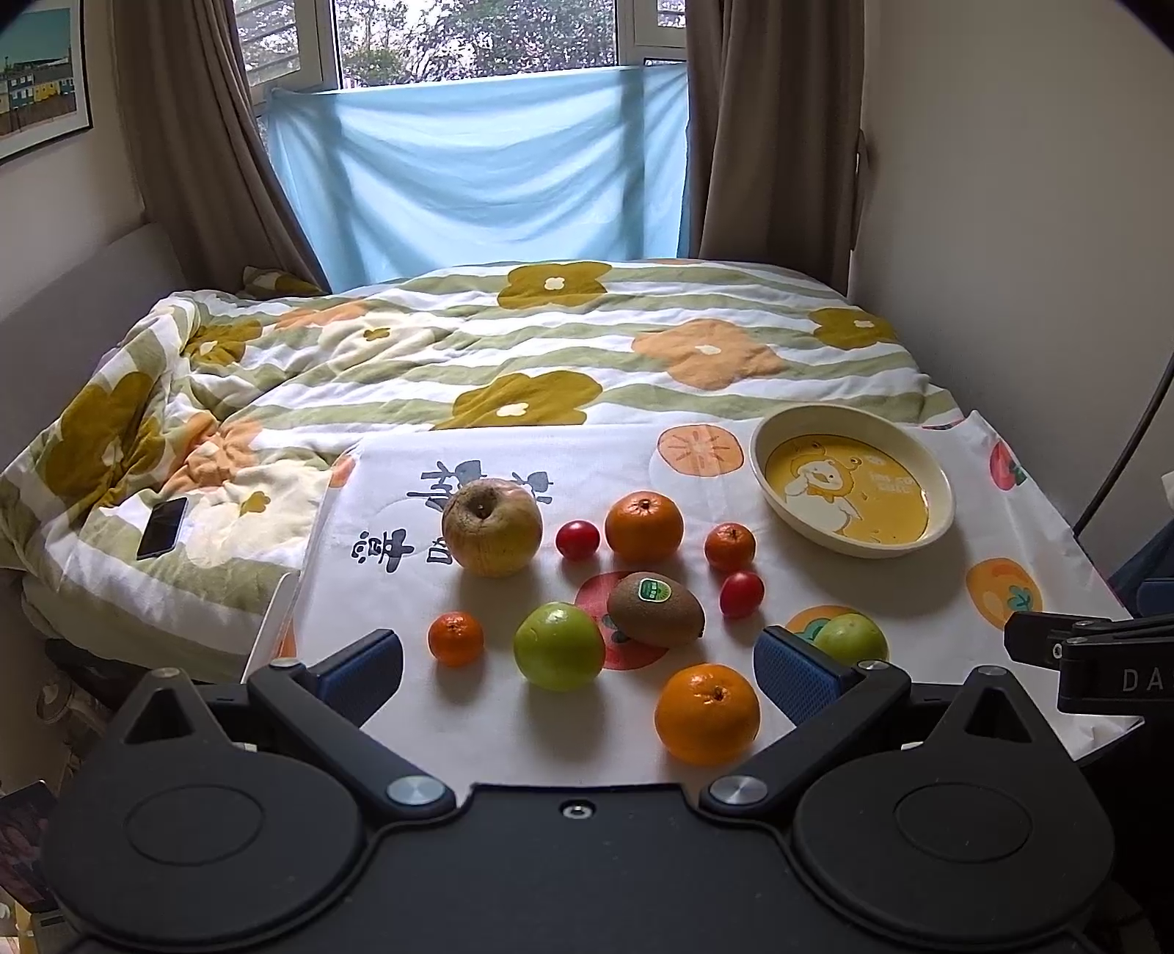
**For grasp planning: is the width of the kiwi more than 9 centimeters?**
No

**To reach the kiwi, which way would the phone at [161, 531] need to slide across the image, right or left?**
Right

**The kiwi doesn't move, so does the phone have to travel farther from the camera or closer to the camera to get to it?**
Closer

